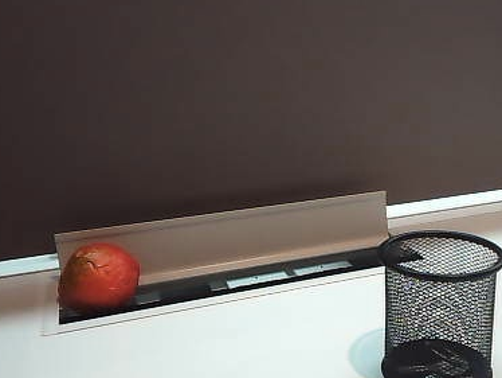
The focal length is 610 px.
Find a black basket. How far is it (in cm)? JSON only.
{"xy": [455, 362], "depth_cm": 42.7}
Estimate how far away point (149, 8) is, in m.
0.60
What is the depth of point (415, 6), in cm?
70.2
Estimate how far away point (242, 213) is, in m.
0.68
